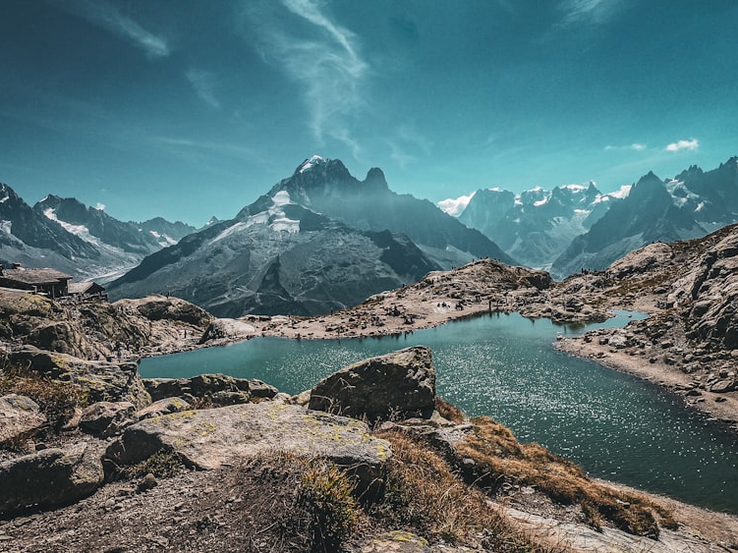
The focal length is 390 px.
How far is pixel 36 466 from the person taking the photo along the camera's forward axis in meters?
8.05

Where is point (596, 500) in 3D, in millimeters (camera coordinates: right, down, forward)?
(11134, 11005, 18993)

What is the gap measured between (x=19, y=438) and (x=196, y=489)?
8429 millimetres

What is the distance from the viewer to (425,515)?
854cm

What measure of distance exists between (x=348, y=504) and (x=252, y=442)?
185 inches

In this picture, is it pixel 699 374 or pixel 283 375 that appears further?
pixel 283 375

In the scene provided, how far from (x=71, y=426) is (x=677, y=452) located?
145ft

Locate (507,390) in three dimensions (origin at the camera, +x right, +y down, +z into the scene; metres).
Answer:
(19.60, 16.17, 54.76)

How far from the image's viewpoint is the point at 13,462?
25.5ft

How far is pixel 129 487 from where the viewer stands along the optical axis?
865 cm

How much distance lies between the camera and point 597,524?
17.5 meters

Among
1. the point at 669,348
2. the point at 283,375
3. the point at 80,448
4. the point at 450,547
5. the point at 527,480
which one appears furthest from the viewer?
the point at 283,375

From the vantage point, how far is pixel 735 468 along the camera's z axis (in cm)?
3080

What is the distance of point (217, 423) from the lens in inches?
463

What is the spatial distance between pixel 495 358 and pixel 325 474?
72.4 metres

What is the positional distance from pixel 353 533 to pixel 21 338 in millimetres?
66170

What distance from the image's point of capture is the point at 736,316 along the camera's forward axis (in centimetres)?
5057

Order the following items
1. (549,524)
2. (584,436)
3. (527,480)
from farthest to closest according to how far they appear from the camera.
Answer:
(584,436) → (527,480) → (549,524)

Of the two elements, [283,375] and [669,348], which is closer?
[669,348]

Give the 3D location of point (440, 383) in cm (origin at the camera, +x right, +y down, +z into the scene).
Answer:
(1148, 1720, 6194)

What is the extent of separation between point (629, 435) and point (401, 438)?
3517cm

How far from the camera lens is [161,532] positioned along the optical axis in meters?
6.90

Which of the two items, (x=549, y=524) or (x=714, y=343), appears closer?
(x=549, y=524)
